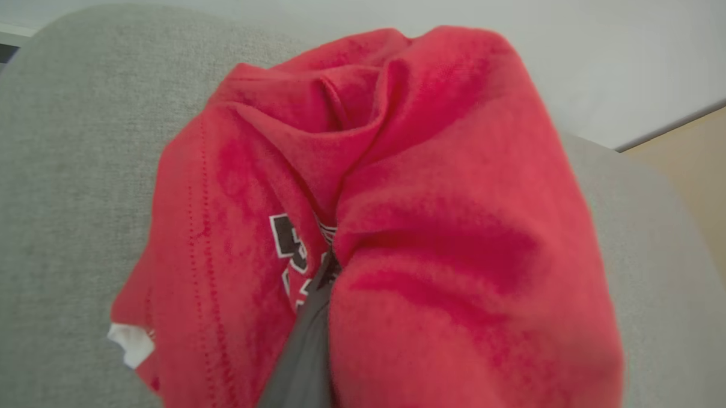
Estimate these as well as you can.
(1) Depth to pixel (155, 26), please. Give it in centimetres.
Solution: Roughly 16.7 centimetres.
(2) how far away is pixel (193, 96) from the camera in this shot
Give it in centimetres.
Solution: The camera is 14.4 centimetres from pixel (193, 96).
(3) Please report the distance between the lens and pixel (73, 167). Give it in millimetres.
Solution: Maybe 124 millimetres.
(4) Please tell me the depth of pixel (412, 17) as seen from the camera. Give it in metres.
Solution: Somewhere near 0.410 metres.
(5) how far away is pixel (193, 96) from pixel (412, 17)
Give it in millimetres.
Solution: Somewhere around 364 millimetres.
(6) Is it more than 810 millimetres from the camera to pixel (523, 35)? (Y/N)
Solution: N
